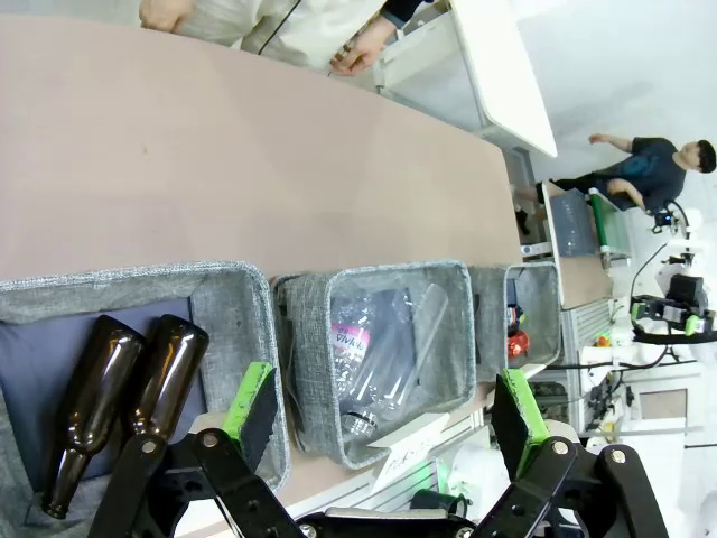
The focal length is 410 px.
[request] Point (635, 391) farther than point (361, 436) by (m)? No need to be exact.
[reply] 1.57 m
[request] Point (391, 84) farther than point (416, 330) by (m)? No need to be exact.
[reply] 1.64 m
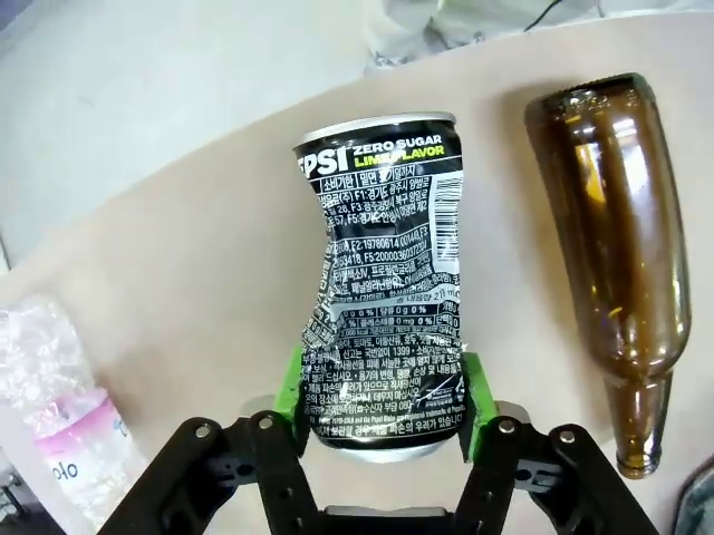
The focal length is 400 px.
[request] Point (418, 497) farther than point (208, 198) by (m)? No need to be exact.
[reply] 0.03 m
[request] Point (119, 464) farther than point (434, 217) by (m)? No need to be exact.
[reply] 0.05 m
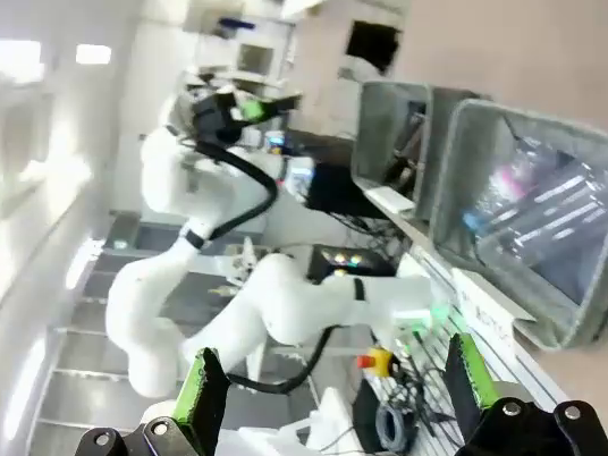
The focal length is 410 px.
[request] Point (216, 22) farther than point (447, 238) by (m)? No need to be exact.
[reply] 4.35 m
